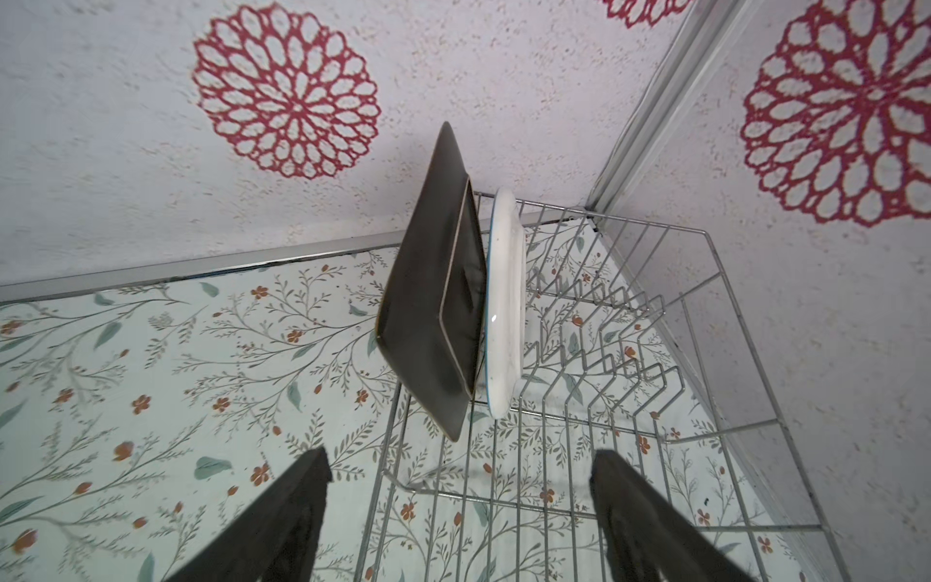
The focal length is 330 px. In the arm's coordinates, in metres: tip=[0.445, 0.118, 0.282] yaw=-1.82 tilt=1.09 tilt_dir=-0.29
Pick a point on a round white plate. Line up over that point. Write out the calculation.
Round white plate: pixel (505, 298)
Where the gripper would land: (436, 514)
Error right in the picture ≈ 0.041 m
Error up in the picture ≈ 0.114 m
Picture right, in the arm's axes = (cos(yaw), sin(yaw)) = (cos(-1.82), sin(-1.82)) = (-0.247, -0.969)
Picture up, in the arm's axes = (-sin(yaw), cos(yaw)) = (0.969, -0.247)
Move = error right × picture right + error up × picture up = 0.041 × (-0.247, -0.969) + 0.114 × (0.969, -0.247) = (0.100, -0.068) m
New position = tip + move = (0.445, 0.118) + (0.100, -0.068) = (0.545, 0.050) m
Distance to move = √(0.100² + (-0.068)²) = 0.121 m
Lined up before moving (within 0.02 m)? 0.121 ≥ 0.02, so no
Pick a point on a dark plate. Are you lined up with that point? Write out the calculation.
Dark plate: pixel (428, 326)
Where the gripper would land: (436, 514)
Error right in the picture ≈ -0.013 m
Error up in the picture ≈ 0.082 m
Picture right, in the arm's axes = (cos(yaw), sin(yaw)) = (cos(-1.82), sin(-1.82)) = (-0.247, -0.969)
Picture up, in the arm's axes = (-sin(yaw), cos(yaw)) = (0.969, -0.247)
Move = error right × picture right + error up × picture up = -0.013 × (-0.247, -0.969) + 0.082 × (0.969, -0.247) = (0.083, -0.008) m
New position = tip + move = (0.445, 0.118) + (0.083, -0.008) = (0.528, 0.110) m
Distance to move = √(0.083² + (-0.008)²) = 0.083 m
Lined up (within 0.02 m)? 0.083 ≥ 0.02, so no
